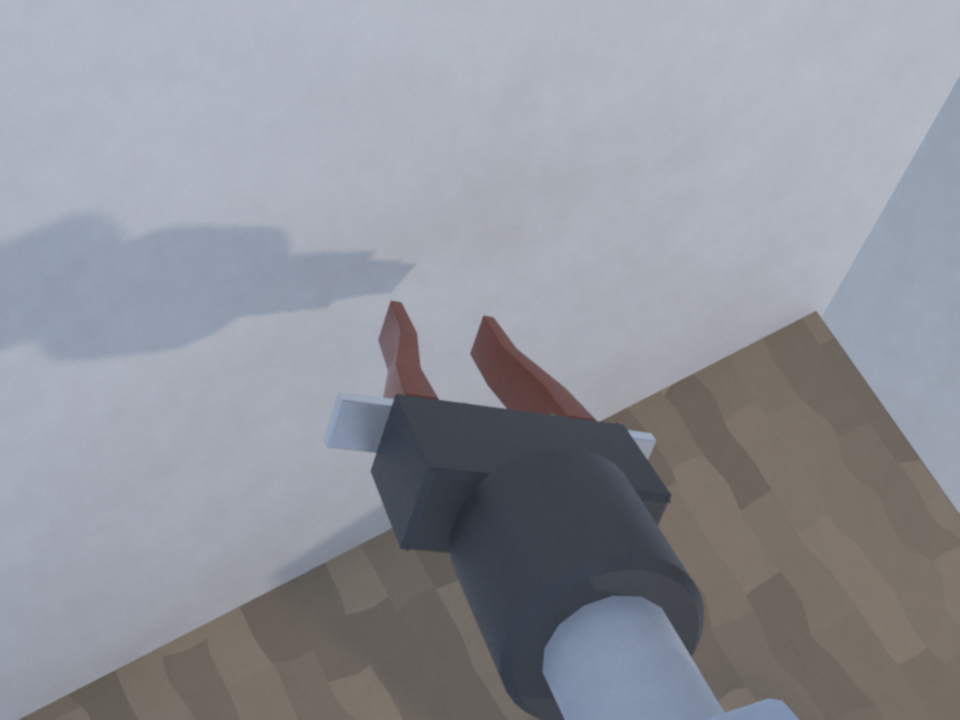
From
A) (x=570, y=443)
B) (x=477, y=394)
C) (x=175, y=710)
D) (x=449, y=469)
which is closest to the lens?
(x=449, y=469)

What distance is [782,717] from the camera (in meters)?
0.357

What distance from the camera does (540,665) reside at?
0.416 meters

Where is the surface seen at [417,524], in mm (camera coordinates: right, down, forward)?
(-20, 52, 457)

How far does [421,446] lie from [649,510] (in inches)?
3.23

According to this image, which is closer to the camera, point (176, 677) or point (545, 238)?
point (545, 238)

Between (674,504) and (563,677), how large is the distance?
1.776 feet

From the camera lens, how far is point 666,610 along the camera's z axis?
0.419 meters

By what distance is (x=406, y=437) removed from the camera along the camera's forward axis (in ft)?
1.543

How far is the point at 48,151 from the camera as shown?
42.1 centimetres

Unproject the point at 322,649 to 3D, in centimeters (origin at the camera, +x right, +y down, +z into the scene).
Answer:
(-9.7, 17.9, 88.7)

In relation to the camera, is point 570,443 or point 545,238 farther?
point 545,238

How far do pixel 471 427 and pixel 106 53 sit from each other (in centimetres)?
16.9

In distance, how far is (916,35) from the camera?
2.210 ft

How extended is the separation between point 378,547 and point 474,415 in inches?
17.37

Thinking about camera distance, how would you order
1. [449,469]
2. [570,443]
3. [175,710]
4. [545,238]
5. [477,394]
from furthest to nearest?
[175,710]
[477,394]
[545,238]
[570,443]
[449,469]

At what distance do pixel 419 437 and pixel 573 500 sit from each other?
61 millimetres

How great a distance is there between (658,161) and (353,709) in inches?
16.09

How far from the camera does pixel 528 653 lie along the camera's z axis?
1.351 feet

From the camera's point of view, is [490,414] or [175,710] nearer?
[490,414]

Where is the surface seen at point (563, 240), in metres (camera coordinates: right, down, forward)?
(0.039, -0.056, 0.668)

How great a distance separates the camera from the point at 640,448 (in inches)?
20.89

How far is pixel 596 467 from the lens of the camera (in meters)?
0.449
